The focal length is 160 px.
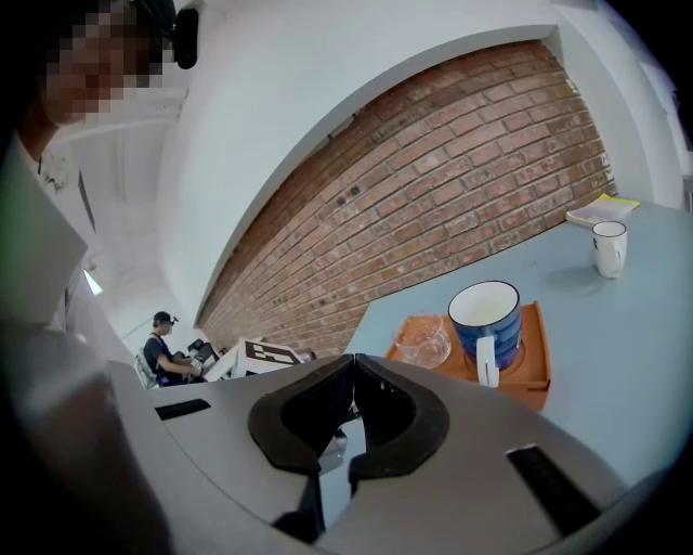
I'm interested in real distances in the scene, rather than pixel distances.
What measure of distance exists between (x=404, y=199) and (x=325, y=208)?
31.9 cm

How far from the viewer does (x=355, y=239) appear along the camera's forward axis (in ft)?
2.148

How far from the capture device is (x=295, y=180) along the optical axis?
2.099 ft

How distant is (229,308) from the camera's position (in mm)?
1472

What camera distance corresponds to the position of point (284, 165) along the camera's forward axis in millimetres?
514

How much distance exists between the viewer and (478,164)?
0.384 m

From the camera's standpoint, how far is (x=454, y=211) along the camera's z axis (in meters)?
0.479

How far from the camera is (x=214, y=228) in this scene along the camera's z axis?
0.795m

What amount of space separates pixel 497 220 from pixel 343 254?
602mm

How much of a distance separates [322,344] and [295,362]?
1.003 m

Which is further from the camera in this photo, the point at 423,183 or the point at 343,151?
the point at 343,151

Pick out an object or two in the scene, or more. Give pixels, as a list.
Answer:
- tray [537, 358]
- yellowish book [602, 208]

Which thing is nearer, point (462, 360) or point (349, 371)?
point (349, 371)

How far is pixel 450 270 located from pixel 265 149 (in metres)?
0.842

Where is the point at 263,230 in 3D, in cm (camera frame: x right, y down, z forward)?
(-50.2, -25.9, 82.8)

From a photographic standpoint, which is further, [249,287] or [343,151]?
[249,287]

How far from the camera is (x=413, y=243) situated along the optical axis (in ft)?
1.893

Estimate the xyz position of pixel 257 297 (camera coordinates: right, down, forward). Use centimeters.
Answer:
(-73.0, 15.9, 113.0)
